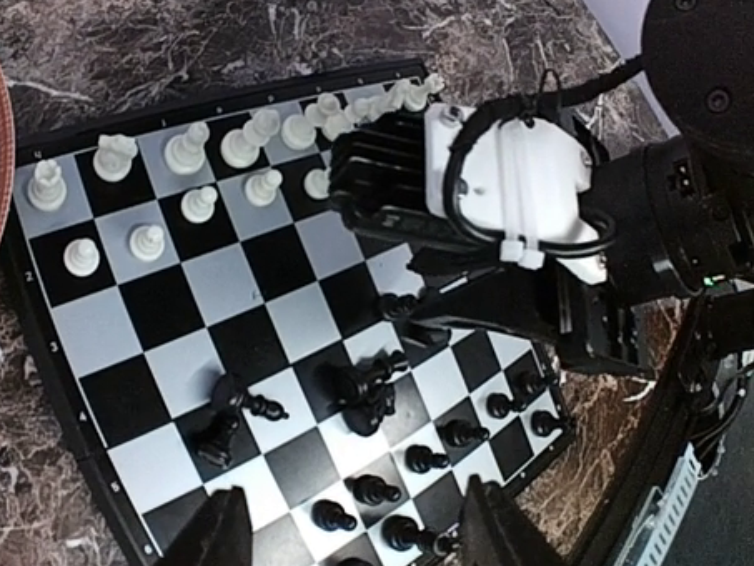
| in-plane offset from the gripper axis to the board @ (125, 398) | 0.10m left, 0.08m down |
